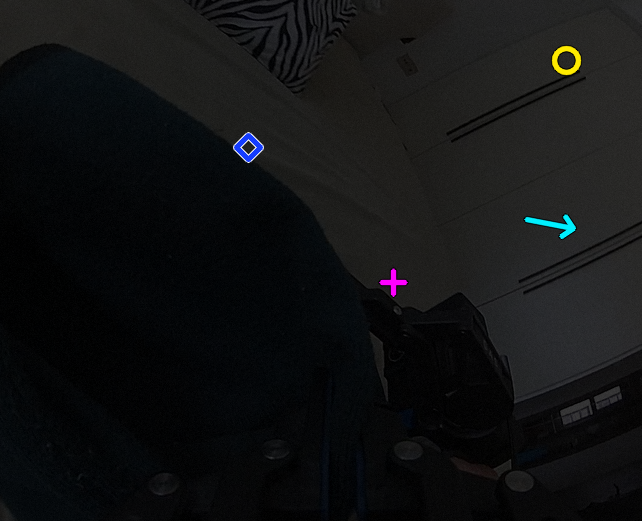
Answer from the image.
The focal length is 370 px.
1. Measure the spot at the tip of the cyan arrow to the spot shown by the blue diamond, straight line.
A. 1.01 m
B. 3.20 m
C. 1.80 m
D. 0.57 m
C. 1.80 m
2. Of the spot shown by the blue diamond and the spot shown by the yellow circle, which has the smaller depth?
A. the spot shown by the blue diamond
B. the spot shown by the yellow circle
A. the spot shown by the blue diamond
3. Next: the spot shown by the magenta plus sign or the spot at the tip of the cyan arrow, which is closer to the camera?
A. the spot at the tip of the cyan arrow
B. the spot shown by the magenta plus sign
B. the spot shown by the magenta plus sign
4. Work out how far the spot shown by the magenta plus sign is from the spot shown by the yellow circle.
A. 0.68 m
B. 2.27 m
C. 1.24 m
B. 2.27 m
